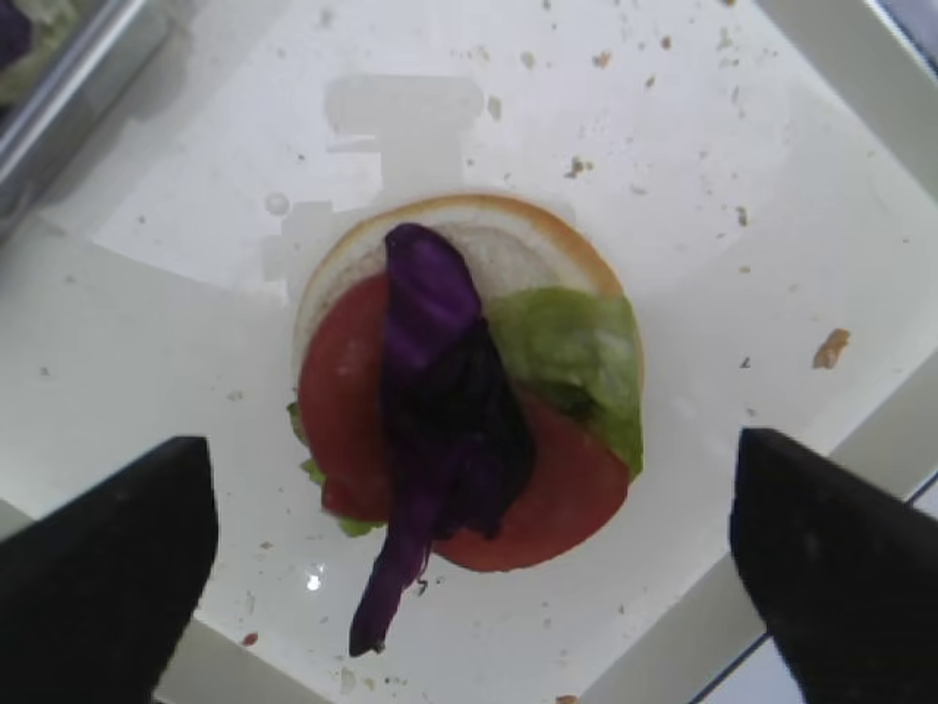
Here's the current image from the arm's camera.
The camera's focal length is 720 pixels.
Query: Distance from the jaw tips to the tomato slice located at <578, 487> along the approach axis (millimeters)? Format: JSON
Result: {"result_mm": 51}
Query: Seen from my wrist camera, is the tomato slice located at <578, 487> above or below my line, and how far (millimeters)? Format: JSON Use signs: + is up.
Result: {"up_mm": -36}
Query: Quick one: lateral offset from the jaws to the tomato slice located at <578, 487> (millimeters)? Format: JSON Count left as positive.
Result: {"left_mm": -27}
